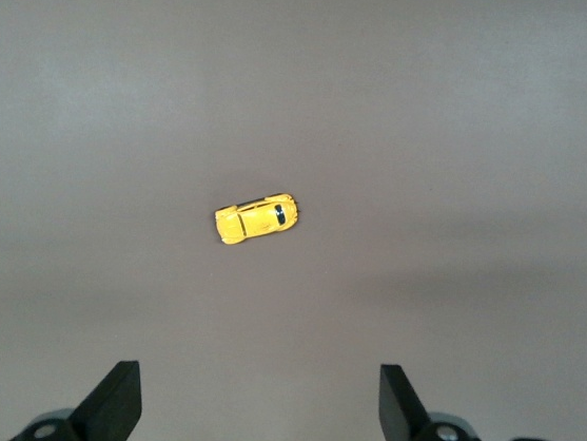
Q1. How far into the scene is the spot at [437, 237], counting from the camera?
A1. approximately 54.6 centimeters

Q2. camera to the spot at [66, 244] distance pls
A2. approximately 55.6 centimeters

Q3. I'm wondering how far the spot at [332, 184] is from the spot at [437, 237].
A3. approximately 15.9 centimeters

Q4. Estimate how far from the lens the spot at [332, 184] is.
A4. approximately 53.5 centimeters

Q5. Assess if the spot at [481, 125] is at a larger distance from the camera than the spot at [54, 366]. Answer yes or no.
A5. no

